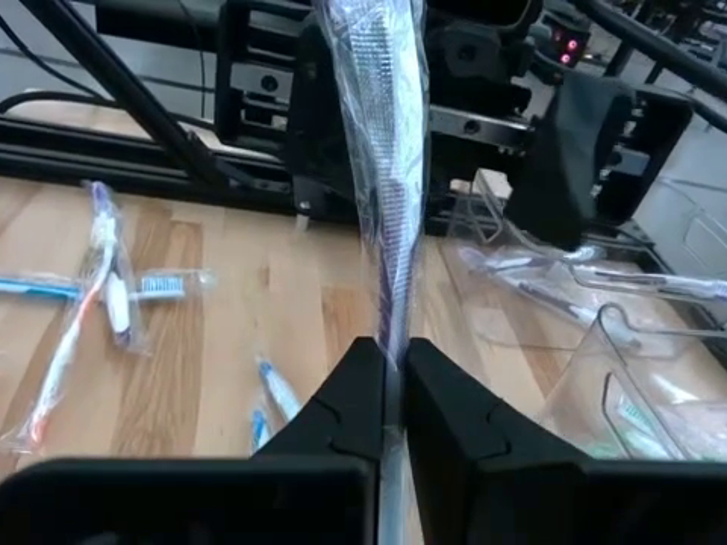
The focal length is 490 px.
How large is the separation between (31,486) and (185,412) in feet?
0.95

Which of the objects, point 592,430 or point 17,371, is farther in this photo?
point 592,430

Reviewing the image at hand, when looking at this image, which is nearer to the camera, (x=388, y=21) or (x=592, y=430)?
(x=388, y=21)

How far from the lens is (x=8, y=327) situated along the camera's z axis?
311 millimetres

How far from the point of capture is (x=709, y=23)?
4.30m

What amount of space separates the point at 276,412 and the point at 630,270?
0.47 m

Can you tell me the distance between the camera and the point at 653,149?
20.5 cm

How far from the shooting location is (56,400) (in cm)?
28.1

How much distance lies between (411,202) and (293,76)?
0.329 ft

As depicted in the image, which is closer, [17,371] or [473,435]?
[473,435]

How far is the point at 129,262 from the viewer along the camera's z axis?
0.37m

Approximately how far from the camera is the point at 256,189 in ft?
1.55

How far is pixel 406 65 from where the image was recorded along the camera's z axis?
9.6 cm

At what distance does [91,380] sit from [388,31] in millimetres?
293

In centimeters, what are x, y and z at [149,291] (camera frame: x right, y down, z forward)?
(-15.8, 1.4, 35.6)

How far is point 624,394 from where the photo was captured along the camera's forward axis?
0.29m

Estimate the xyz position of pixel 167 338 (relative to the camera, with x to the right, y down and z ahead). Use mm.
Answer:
(-138, 46, 340)

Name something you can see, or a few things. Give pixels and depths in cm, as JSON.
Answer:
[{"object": "wrapped toothbrush", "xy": [376, 197], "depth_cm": 9.5}]
